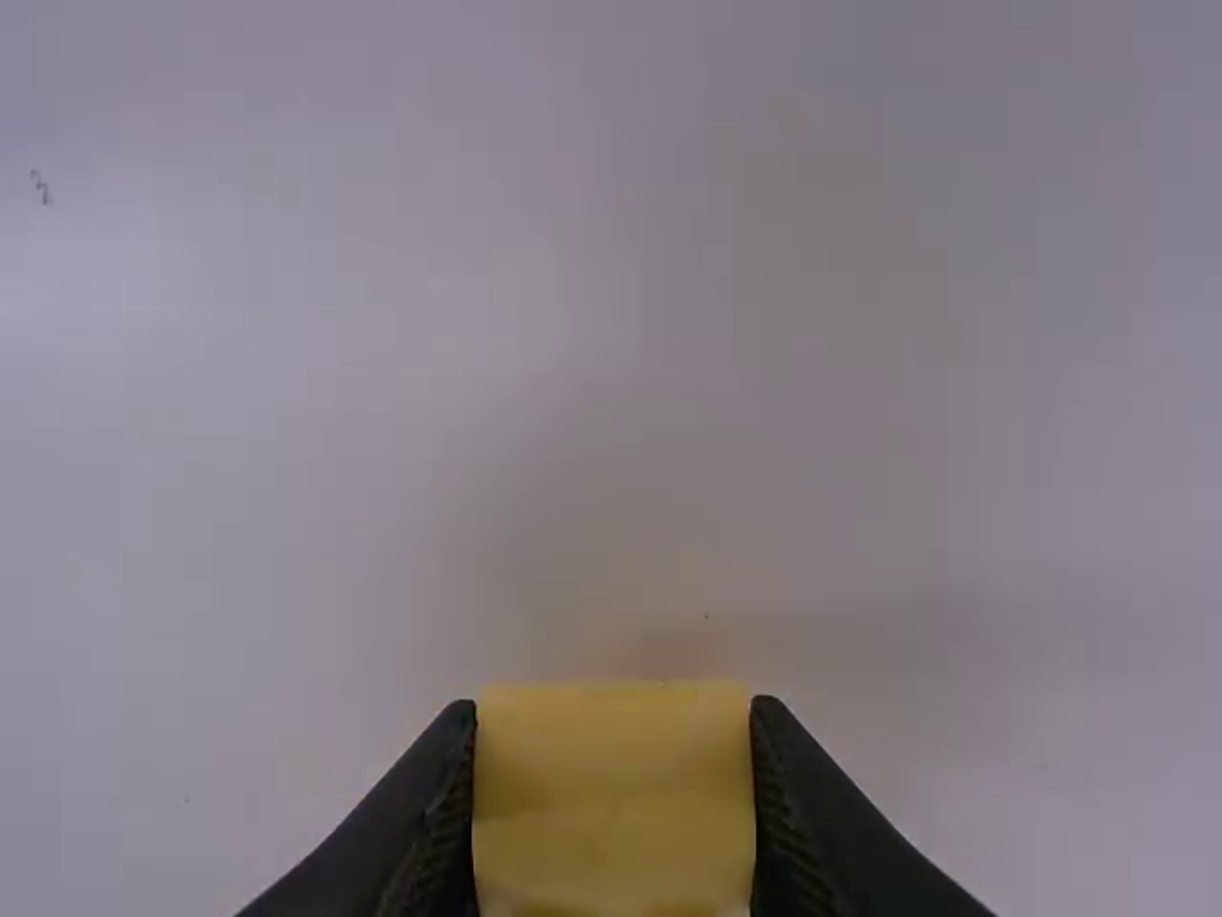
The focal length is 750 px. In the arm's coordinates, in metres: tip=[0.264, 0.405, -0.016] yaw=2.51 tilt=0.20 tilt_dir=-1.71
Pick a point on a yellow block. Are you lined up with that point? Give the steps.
Yellow block: pixel (611, 805)
Going straight down, the gripper lands at: (618, 742)
Error right in the image ≈ 0.001 m
Error up in the image ≈ 0.001 m
Image right, in the arm's axes = (cos(yaw), sin(yaw)) = (cos(2.51), sin(2.51)) = (-0.807, 0.590)
Image up, in the arm's axes = (-sin(yaw), cos(yaw)) = (-0.590, -0.807)
Move = error right * image right + error up * image up = 0.001 * (-0.807, 0.590) + 0.001 * (-0.590, -0.807) = (-0.001, 0.000) m
New position = tip + move = (0.264, 0.405) + (-0.001, 0.000) = (0.263, 0.405) m
Distance to move = sqrt((-0.001)^2 + 0.000^2) = 0.001 m
Lined up (within 0.02 m)? 0.001 < 0.02, so yes
